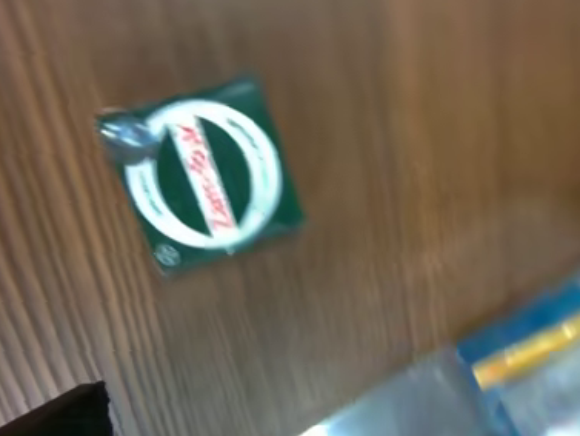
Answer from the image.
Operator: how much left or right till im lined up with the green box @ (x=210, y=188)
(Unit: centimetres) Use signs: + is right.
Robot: -5.4
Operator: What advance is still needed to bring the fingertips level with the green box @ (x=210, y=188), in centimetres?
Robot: 10.8
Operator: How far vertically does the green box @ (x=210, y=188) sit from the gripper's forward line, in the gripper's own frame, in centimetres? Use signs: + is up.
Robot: 0.4
